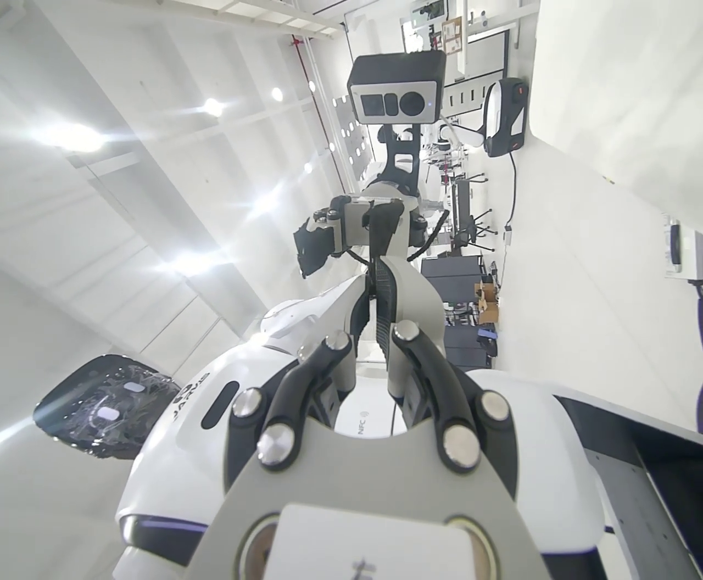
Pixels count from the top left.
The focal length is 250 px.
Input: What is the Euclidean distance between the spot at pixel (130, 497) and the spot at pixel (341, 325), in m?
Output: About 0.467m.
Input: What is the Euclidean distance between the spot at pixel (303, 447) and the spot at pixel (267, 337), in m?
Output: About 0.553m.
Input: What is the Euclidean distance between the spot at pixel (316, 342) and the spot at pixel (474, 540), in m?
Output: About 0.065m.
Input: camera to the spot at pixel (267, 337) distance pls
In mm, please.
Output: About 555mm.
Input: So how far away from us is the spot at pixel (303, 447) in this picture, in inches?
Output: About 2.4in.
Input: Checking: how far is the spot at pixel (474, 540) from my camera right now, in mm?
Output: About 50mm.
